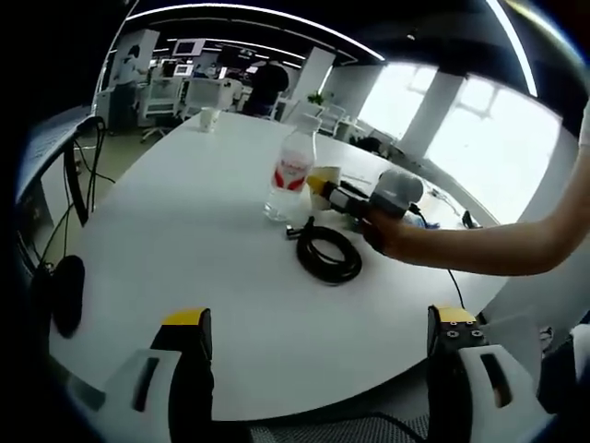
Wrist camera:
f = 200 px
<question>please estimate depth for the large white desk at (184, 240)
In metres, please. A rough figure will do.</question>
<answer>The large white desk at (184, 240) sits about 0.22m away.</answer>
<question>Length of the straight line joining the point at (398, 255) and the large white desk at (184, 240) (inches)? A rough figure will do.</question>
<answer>I'd say 12in.</answer>
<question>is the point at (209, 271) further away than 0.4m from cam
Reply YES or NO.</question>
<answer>NO</answer>
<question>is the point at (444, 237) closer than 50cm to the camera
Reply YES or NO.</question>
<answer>YES</answer>
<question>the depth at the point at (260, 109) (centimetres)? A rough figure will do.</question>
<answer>It's 224cm away.</answer>
